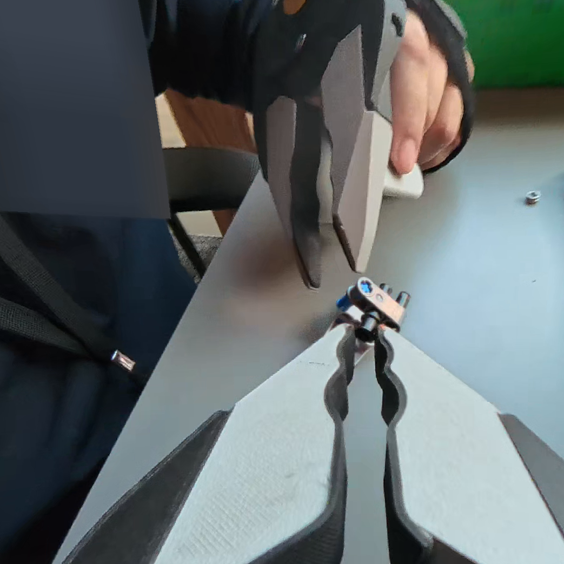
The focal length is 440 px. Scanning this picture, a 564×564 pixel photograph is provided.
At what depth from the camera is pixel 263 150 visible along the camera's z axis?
10.07 inches

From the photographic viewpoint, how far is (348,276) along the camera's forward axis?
0.844 feet

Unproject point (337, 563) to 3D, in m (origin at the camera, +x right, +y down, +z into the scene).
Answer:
(0.009, 0.049, 0.068)

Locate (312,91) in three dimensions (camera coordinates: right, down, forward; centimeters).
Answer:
(1.8, -8.7, 23.0)

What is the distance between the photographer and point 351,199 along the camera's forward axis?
194 mm

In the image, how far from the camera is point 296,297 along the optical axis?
25.5 centimetres

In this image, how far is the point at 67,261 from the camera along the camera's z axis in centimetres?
28.5

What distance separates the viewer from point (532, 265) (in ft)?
0.76

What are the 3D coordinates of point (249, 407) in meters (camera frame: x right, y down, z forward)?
(-0.007, 0.028, 0.096)

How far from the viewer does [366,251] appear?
0.643ft

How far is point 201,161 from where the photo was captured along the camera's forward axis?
51.7 centimetres

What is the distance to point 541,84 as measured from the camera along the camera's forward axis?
1.119ft
